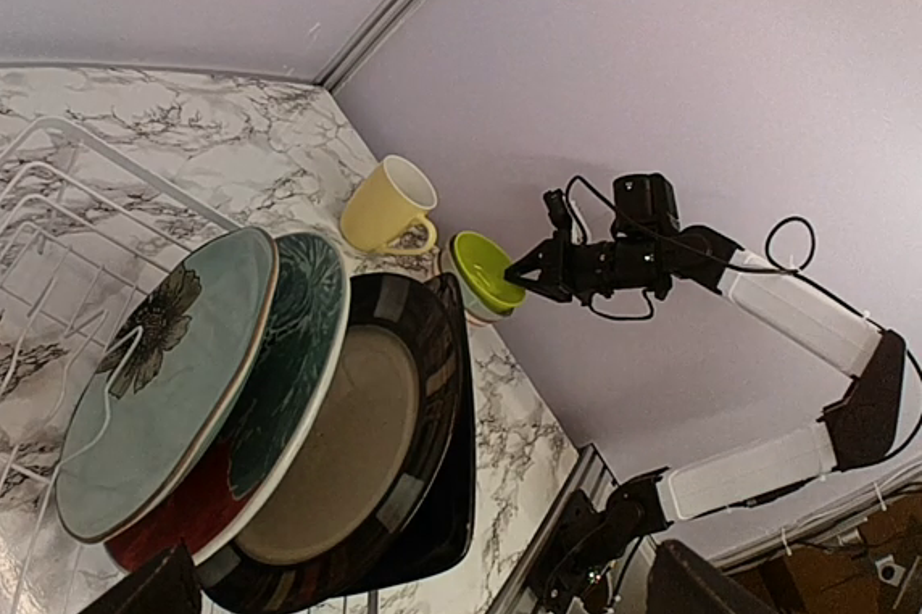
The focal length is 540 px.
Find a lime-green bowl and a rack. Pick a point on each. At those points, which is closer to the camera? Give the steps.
Lime-green bowl: at (482, 255), depth ≈ 69.1 cm
Rack: at (10, 303), depth ≈ 31.8 cm
Depths: 31.8 < 69.1
Closer to the camera: rack
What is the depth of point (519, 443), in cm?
66.4
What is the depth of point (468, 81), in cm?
76.0
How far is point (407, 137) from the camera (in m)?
0.834
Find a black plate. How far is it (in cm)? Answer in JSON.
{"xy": [242, 585], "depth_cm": 25.4}
